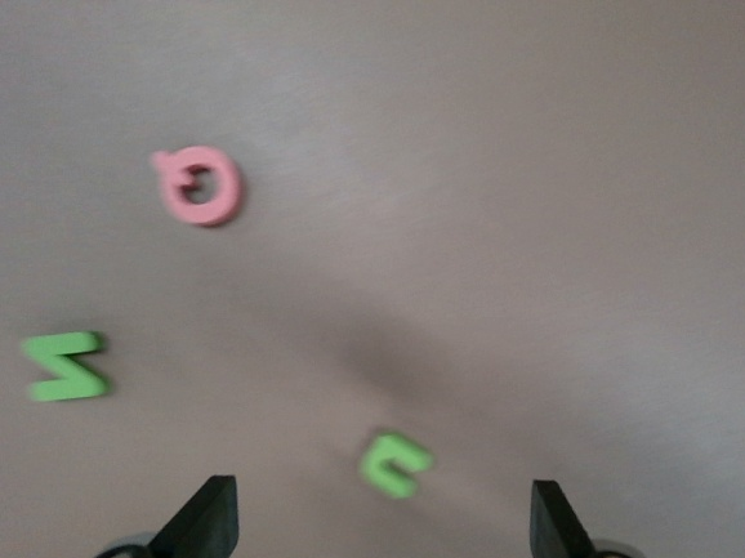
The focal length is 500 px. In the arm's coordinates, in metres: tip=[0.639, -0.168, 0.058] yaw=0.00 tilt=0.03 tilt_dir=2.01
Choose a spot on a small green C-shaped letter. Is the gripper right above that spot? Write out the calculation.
Small green C-shaped letter: at (393, 461)
Where the gripper would land: (395, 445)
Error right in the image ≈ -0.001 m
Error up in the image ≈ -0.009 m
Image right, in the arm's axes = (cos(yaw), sin(yaw)) = (cos(0.00), sin(0.00)) = (1.000, 0.000)
Image up, in the arm's axes = (-sin(yaw), cos(yaw)) = (0.000, 1.000)
Move = error right * image right + error up * image up = -0.001 * (1.000, 0.000) + (-0.009) * (0.000, 1.000) = (-0.001, -0.009) m
New position = tip + move = (0.639, -0.168) + (-0.001, -0.009) = (0.638, -0.177) m
Distance to move = sqrt((-0.001)^2 + (-0.009)^2) = 0.009 m
Lined up (within 0.02 m)? 0.009 < 0.02, so yes
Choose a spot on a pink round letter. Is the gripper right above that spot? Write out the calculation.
Pink round letter: at (200, 187)
Where the gripper would land: (395, 445)
Error right in the image ≈ -0.085 m
Error up in the image ≈ 0.117 m
Image right, in the arm's axes = (cos(yaw), sin(yaw)) = (cos(0.00), sin(0.00)) = (1.000, 0.000)
Image up, in the arm's axes = (-sin(yaw), cos(yaw)) = (0.000, 1.000)
Move = error right * image right + error up * image up = -0.085 * (1.000, 0.000) + 0.117 * (0.000, 1.000) = (-0.085, 0.117) m
New position = tip + move = (0.639, -0.168) + (-0.085, 0.117) = (0.554, -0.051) m
Distance to move = sqrt((-0.085)^2 + 0.117^2) = 0.145 m
Lined up (within 0.02 m)? 0.145 >= 0.02, so no
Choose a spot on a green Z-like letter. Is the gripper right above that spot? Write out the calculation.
Green Z-like letter: at (65, 366)
Where the gripper would land: (395, 445)
Error right in the image ≈ -0.149 m
Error up in the image ≈ 0.038 m
Image right, in the arm's axes = (cos(yaw), sin(yaw)) = (cos(0.00), sin(0.00)) = (1.000, 0.000)
Image up, in the arm's axes = (-sin(yaw), cos(yaw)) = (0.000, 1.000)
Move = error right * image right + error up * image up = -0.149 * (1.000, 0.000) + 0.038 * (0.000, 1.000) = (-0.149, 0.038) m
New position = tip + move = (0.639, -0.168) + (-0.149, 0.038) = (0.490, -0.130) m
Distance to move = sqrt((-0.149)^2 + 0.038^2) = 0.154 m
Lined up (within 0.02 m)? 0.154 >= 0.02, so no
